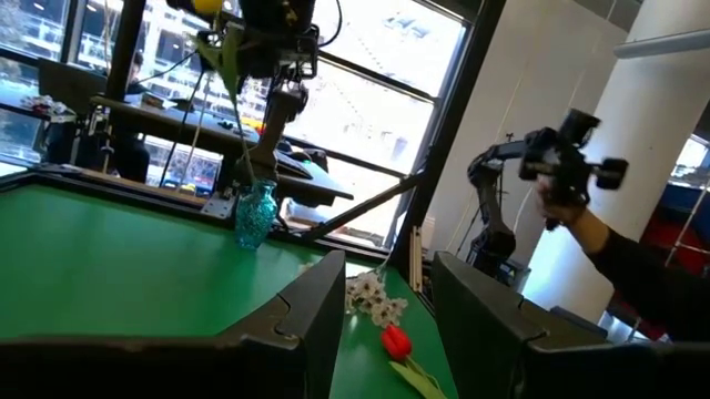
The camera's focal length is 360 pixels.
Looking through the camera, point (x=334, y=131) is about 3.5 m away.
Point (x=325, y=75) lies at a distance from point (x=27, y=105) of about 2.2 m.
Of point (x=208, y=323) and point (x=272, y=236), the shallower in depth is point (x=208, y=323).
